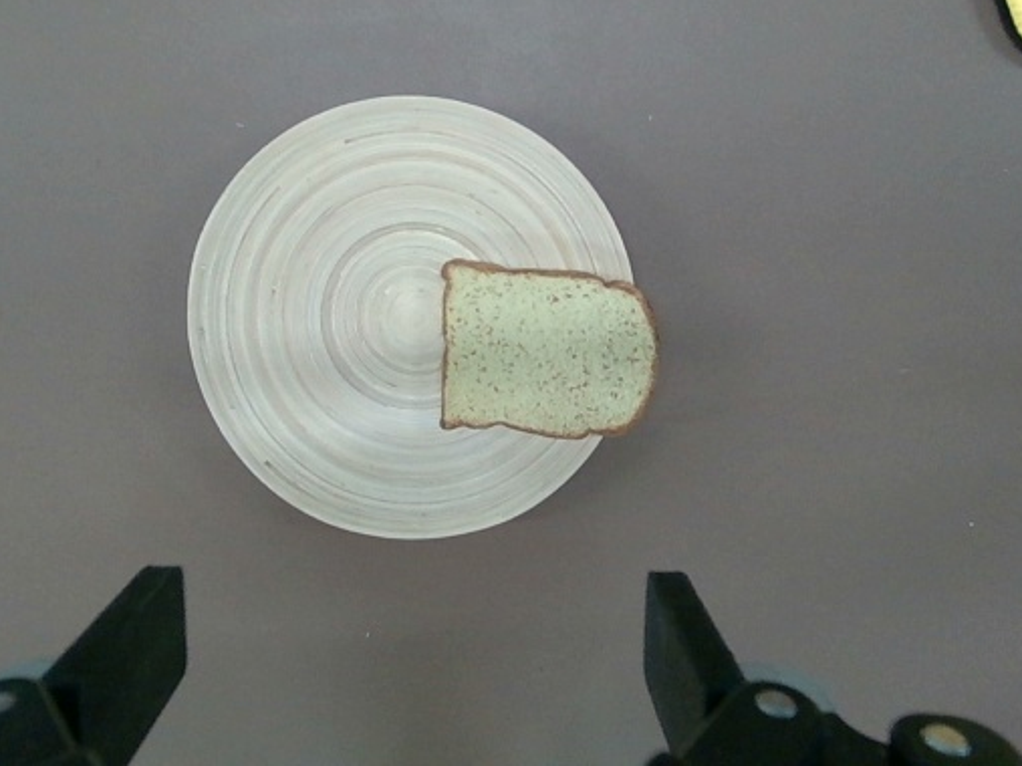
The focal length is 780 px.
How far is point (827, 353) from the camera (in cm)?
55.1
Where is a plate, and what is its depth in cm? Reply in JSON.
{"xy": [321, 325], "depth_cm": 54.5}
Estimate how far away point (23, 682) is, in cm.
11.0
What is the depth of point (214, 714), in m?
0.60
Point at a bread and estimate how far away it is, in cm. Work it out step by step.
Location: (545, 351)
Endpoints: (443, 343), (656, 362)
Span in the image = √((656 − 443)² + (362 − 343)²) = 214 px
Real span ≈ 14.1 cm
Distance = focal length × real span ÷ span in the image = 780 × 14.1 ÷ 214 = 51.4 cm
